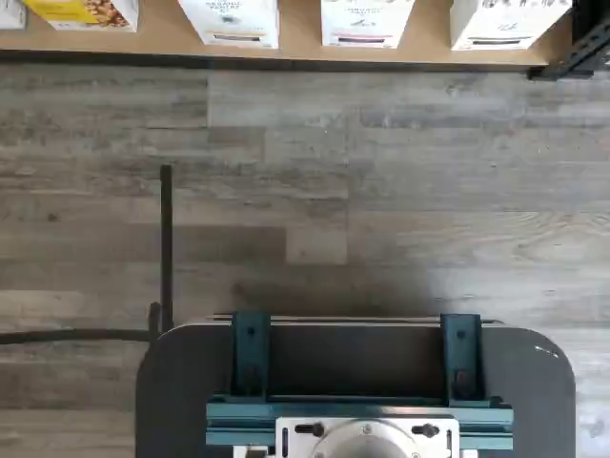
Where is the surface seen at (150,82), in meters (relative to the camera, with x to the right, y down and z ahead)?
(-0.283, -0.272, 1.003)

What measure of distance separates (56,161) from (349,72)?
1.738ft

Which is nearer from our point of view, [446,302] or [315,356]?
[315,356]

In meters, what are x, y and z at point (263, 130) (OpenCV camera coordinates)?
(-0.086, -0.189, 0.996)

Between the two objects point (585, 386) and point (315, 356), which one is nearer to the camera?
point (315, 356)

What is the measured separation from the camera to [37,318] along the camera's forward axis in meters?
1.002

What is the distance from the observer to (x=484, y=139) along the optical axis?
990mm

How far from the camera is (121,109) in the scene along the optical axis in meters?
1.002

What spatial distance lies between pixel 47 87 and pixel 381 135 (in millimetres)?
587

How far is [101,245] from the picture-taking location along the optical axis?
1.000m

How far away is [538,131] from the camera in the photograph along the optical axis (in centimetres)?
98.9

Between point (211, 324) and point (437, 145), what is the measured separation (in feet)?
1.698

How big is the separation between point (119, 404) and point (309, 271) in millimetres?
398

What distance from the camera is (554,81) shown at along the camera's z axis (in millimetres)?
991

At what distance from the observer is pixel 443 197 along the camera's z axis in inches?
38.88

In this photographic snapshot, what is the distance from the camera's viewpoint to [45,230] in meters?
1.003

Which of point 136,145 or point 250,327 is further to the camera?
point 136,145

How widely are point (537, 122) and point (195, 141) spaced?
0.588m

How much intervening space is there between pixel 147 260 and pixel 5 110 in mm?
361

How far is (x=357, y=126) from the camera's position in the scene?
0.993m

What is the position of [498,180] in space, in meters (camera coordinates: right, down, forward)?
(0.317, -0.100, 0.988)
